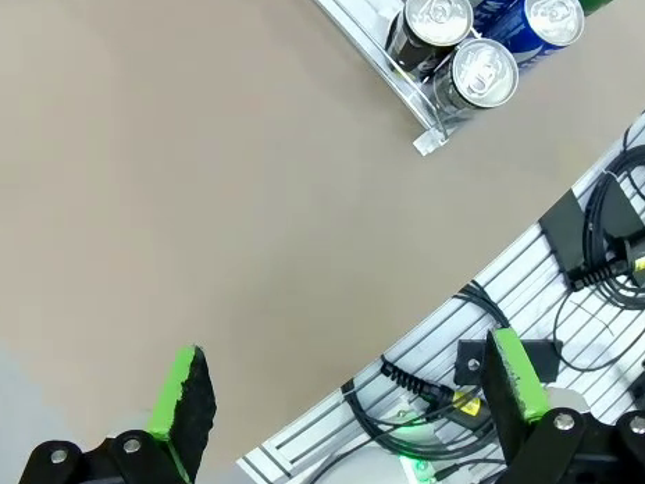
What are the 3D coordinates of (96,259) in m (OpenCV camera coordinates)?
(-0.228, 0.020, 0.474)

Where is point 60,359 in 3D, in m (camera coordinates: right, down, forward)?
(-0.281, 0.130, 0.484)

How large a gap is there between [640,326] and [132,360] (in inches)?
26.84

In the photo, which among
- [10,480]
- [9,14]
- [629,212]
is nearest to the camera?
[9,14]

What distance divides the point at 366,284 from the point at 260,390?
150 mm

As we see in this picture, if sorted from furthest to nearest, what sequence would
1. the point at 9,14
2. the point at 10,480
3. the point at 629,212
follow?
the point at 10,480
the point at 629,212
the point at 9,14

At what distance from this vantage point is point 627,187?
0.621 meters

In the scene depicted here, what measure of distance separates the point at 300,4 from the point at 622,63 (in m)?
0.357

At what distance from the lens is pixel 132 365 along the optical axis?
485mm

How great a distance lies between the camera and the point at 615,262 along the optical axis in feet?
1.946

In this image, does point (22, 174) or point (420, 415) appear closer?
point (22, 174)

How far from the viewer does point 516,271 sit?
0.629m

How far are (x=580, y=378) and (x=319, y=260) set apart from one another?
44.6cm

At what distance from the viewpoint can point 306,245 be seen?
1.561 ft

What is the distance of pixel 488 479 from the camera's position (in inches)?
23.52

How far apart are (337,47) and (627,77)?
1.069ft

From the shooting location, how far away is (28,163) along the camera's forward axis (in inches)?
18.26

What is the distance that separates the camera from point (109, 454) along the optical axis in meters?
0.099

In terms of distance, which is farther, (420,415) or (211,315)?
(420,415)

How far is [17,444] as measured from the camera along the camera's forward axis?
1433mm

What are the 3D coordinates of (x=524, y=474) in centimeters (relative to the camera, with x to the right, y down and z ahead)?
(3.7, 4.3, 8.1)

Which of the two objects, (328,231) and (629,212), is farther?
(629,212)

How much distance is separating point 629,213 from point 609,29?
0.885ft
